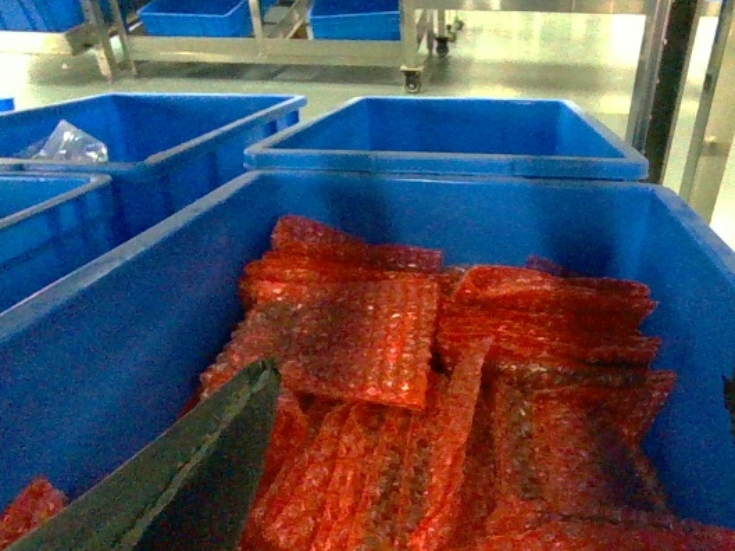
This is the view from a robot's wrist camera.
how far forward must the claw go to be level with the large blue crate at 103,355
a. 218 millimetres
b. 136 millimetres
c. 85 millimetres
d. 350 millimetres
b
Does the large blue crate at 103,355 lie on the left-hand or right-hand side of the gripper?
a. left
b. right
a
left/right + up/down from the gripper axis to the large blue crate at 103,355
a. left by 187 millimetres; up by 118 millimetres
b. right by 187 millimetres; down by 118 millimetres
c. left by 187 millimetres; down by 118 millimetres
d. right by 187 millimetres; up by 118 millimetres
c
